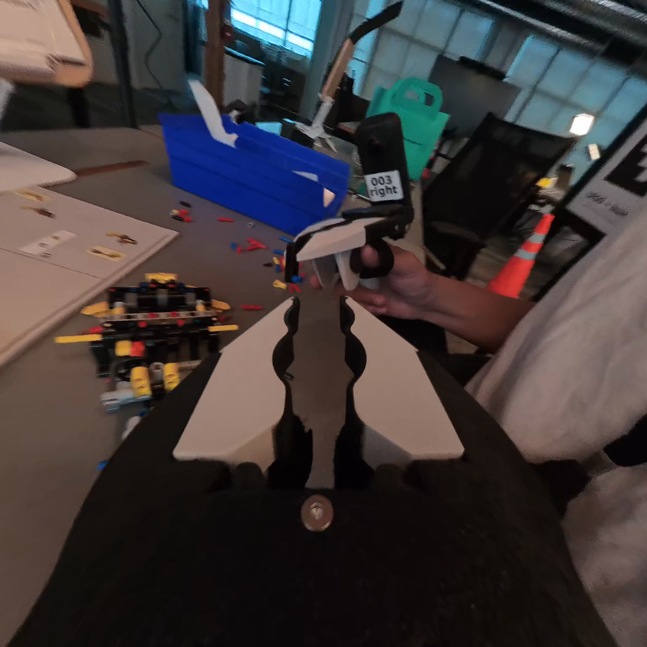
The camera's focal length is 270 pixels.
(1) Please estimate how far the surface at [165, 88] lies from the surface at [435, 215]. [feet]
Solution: 17.0
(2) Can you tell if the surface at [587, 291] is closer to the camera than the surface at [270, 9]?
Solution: yes
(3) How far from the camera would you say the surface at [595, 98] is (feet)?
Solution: 16.0
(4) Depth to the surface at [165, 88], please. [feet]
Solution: 13.7
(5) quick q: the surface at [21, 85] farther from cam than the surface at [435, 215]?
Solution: yes
